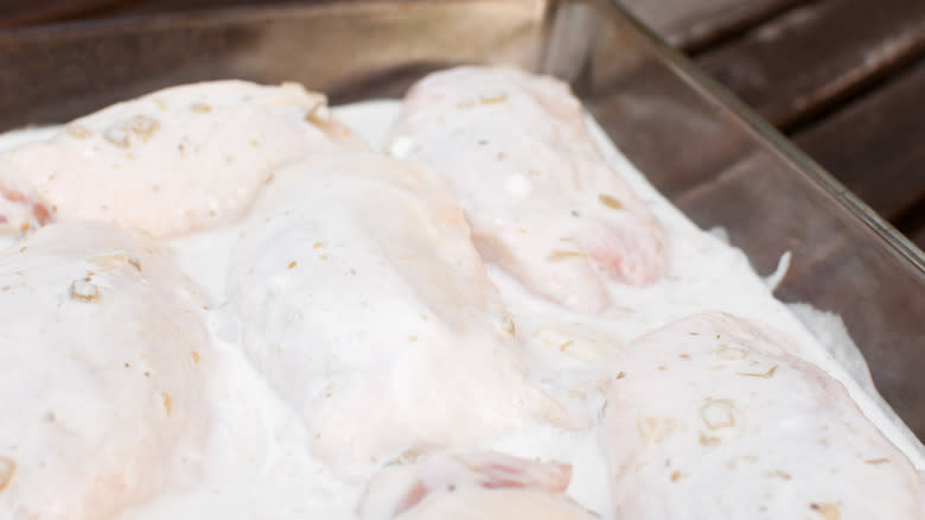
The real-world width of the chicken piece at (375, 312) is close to 3.0 inches.
